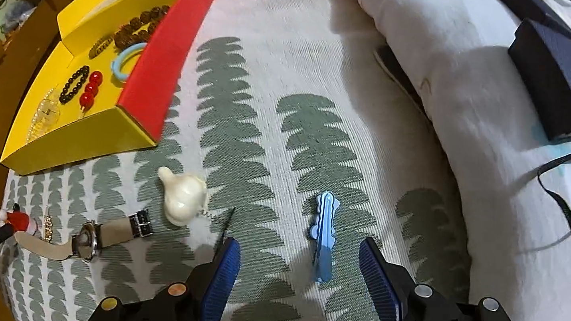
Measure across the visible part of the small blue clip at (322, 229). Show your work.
Actual size: about 5.8 cm
Endpoints: (317, 281), (327, 192)
Size in pixels = sqrt((327 - 317)^2 + (281 - 192)^2) = 90 px
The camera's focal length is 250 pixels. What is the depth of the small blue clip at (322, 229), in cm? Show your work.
Distance from the camera = focal length * actual size / size in pixels = 250 * 5.8 / 90 = 16.1 cm
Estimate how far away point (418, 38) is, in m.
0.146
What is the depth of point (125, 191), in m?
0.172
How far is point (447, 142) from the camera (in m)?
0.141
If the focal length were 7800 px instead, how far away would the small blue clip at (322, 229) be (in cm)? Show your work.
Distance from the camera = focal length * actual size / size in pixels = 7800 * 5.8 / 90 = 502.7 cm
